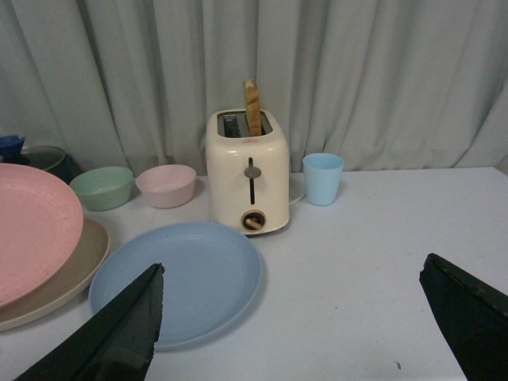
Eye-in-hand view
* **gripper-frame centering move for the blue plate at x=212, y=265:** Left 7.2 centimetres and down 26.0 centimetres.
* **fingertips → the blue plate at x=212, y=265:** 38.9 centimetres.
